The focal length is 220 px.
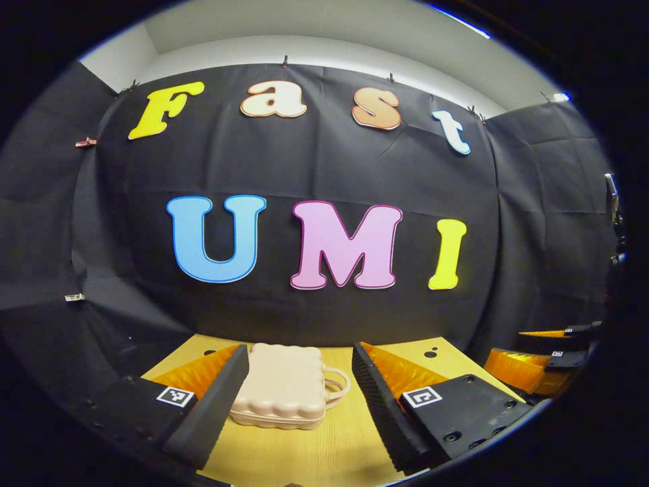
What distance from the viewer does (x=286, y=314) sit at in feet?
2.35

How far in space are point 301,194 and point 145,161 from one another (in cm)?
64.6

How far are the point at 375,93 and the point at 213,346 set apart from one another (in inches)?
52.53

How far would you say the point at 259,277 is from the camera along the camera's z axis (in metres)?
0.68

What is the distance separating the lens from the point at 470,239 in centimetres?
72.2

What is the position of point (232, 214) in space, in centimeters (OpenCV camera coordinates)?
(-28.9, -10.8, 63.7)

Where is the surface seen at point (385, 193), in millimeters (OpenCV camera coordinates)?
(206, -191, 692)

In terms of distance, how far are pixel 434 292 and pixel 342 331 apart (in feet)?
1.27

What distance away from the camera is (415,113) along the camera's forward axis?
0.68 meters

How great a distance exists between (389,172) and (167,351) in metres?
1.24

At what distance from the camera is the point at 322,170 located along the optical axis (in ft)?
2.17

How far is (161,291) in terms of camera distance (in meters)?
0.66

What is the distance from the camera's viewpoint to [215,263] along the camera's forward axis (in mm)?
642

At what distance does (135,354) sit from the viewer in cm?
54.1

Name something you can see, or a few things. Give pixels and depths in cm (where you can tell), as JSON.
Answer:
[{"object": "black cloth wall", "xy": [309, 169], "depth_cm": 65.5}, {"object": "wooden table", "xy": [336, 450]}, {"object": "small pale pink suitcase", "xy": [283, 394]}]
